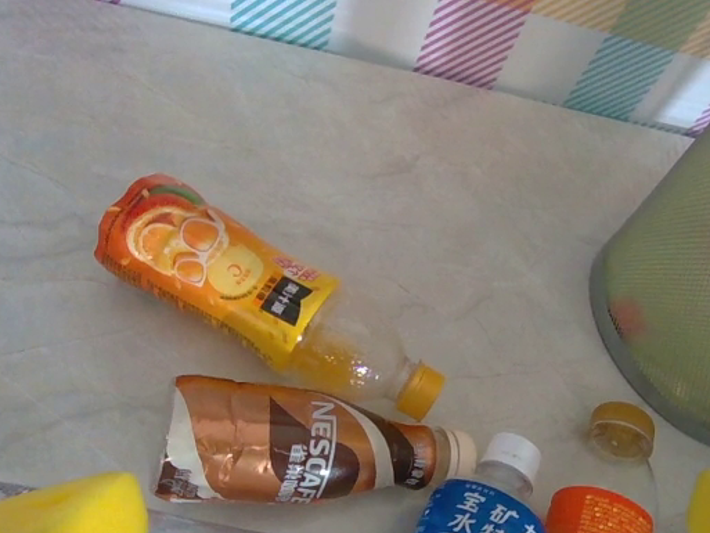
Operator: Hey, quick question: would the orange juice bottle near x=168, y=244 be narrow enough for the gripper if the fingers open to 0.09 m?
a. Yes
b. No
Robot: a
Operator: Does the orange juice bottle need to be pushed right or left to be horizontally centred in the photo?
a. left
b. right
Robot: b
